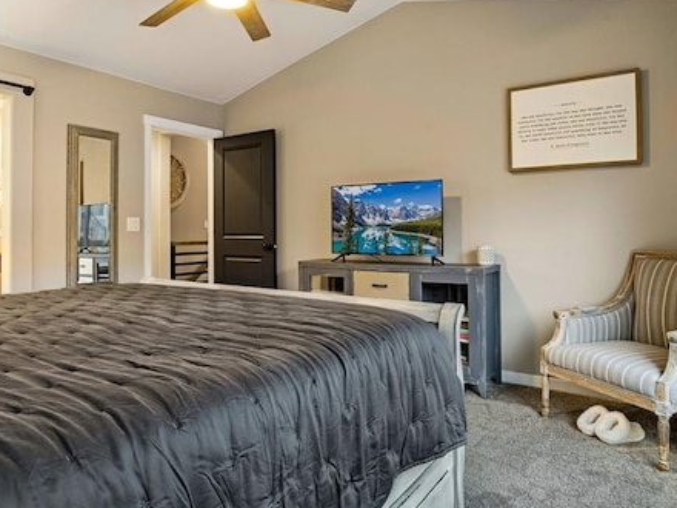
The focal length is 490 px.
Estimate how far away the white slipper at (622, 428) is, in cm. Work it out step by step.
Edge pixels: (593, 432), (645, 432)
Real span across the view ≈ 27.9 cm
Apparent span = 645 − 593 = 52 px
Depth = focal length × real span ÷ apparent span = 490 × 27.9 ÷ 52 = 262.9 cm
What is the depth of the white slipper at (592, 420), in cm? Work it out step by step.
Edge pixels: (601, 405), (583, 433)
Real span across the view ≈ 19.3 cm
Apparent span = √((601 − 583)² + (433 − 405)²) = 33 px
Depth = focal length × real span ÷ apparent span = 490 × 19.3 ÷ 33 = 286.6 cm
